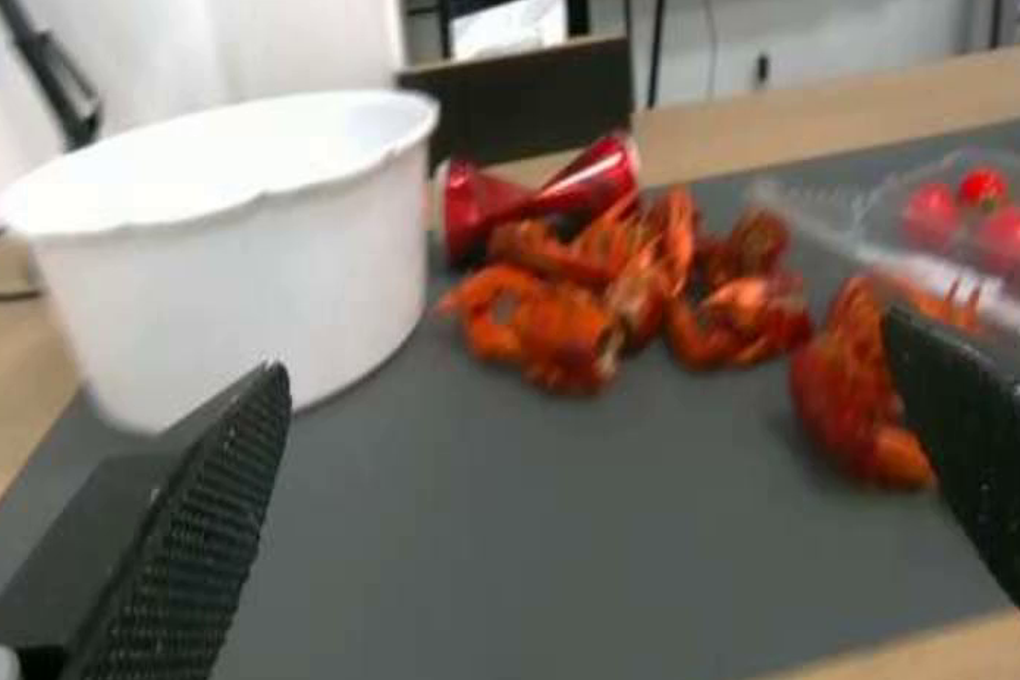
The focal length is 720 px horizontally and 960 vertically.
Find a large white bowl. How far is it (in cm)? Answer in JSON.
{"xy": [229, 232], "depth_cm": 29.8}
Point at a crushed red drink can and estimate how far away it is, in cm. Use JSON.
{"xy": [536, 196], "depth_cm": 44.6}
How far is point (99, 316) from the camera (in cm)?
31.4
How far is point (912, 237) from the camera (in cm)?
38.0
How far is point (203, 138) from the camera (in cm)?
47.6
